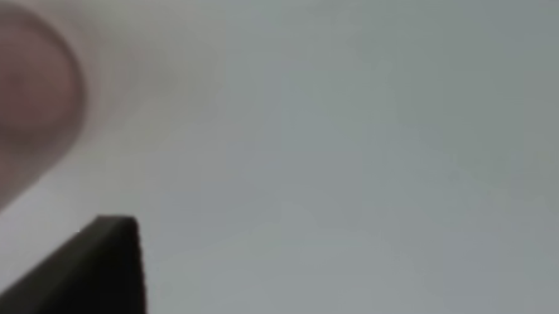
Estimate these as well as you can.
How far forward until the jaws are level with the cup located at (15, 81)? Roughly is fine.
Looks like 14 centimetres.
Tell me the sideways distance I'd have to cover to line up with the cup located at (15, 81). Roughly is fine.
Best guess: 12 centimetres left.
